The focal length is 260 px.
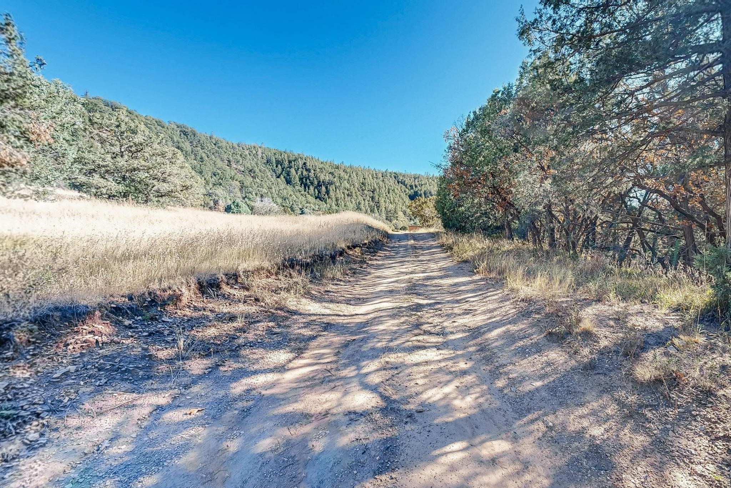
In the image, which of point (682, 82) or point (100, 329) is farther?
point (682, 82)

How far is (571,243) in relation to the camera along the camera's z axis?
10.4m

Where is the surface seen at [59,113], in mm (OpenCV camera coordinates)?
(-14281, -6103, 12234)

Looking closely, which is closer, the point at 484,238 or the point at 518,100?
the point at 518,100

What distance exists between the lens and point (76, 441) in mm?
1825

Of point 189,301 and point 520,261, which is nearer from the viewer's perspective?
point 189,301

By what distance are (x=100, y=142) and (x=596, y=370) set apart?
3088 centimetres

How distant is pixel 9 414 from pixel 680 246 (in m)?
14.4

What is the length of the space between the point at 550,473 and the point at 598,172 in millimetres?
6327

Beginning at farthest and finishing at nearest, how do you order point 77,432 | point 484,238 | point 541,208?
point 484,238, point 541,208, point 77,432

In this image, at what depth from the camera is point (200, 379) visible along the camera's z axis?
279 centimetres

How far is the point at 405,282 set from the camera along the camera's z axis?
729 cm

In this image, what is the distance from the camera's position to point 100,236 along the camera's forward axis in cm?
496

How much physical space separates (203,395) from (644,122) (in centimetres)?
877

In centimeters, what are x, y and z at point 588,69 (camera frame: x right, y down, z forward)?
(395, -308, 464)

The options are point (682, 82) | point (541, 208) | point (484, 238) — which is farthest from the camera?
point (484, 238)

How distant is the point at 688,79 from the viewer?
399 centimetres

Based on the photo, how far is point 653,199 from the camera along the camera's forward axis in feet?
28.8

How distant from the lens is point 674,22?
358 centimetres

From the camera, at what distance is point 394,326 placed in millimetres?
4352

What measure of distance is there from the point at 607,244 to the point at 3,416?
49.3 ft

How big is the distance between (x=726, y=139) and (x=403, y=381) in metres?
6.30

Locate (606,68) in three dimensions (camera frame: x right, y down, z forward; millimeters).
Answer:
(3904, -2828, 4234)
